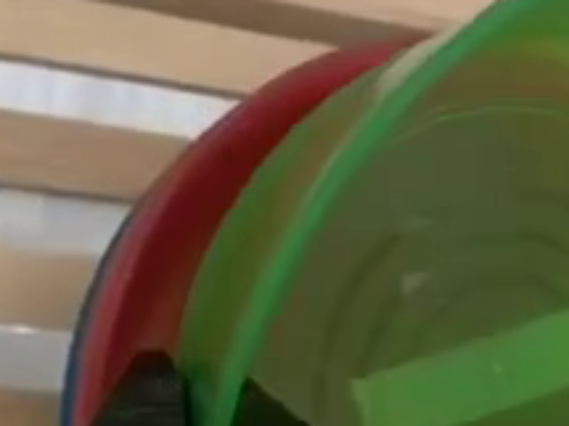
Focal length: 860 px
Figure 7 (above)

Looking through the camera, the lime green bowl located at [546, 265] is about 152 mm away.
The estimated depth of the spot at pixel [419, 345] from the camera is 144 mm.
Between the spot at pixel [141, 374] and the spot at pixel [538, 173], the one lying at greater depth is the spot at pixel [538, 173].
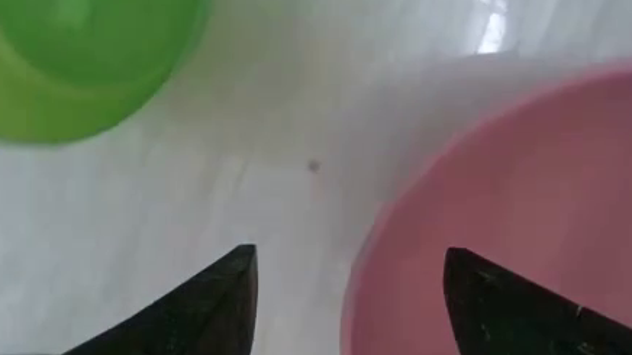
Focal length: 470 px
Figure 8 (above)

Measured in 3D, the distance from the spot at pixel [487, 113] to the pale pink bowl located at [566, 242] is 62 mm.
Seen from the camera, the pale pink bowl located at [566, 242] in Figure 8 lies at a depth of 191 mm.
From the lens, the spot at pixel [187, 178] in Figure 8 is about 201 mm away.
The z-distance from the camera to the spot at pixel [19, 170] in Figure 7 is 165 mm.
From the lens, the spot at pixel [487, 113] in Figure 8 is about 185 mm away.
